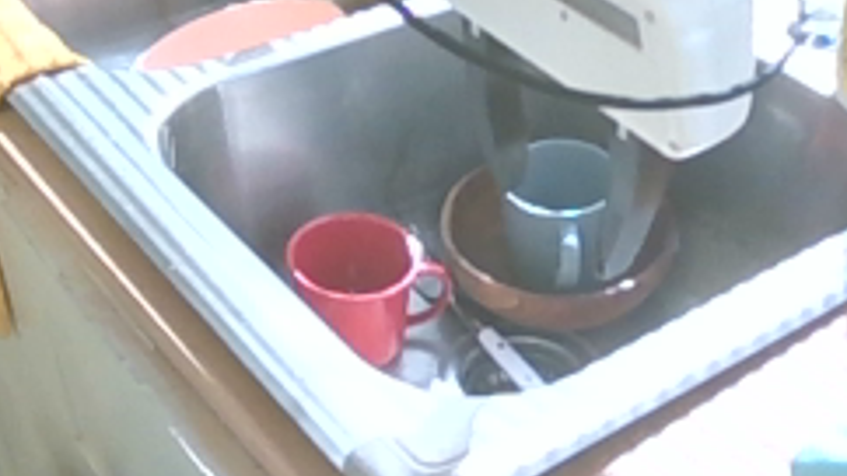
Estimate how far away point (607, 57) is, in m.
0.556
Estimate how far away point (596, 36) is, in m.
0.557
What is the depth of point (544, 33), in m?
0.589
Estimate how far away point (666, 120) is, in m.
0.535
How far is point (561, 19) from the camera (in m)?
0.573
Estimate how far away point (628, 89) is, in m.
0.551
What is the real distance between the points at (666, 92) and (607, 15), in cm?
4.7
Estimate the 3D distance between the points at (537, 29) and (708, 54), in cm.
9.9
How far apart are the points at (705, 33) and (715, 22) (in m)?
0.006
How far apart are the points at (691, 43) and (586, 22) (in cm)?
6.2
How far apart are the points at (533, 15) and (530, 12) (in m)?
0.003
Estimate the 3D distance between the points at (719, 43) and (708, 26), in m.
0.009
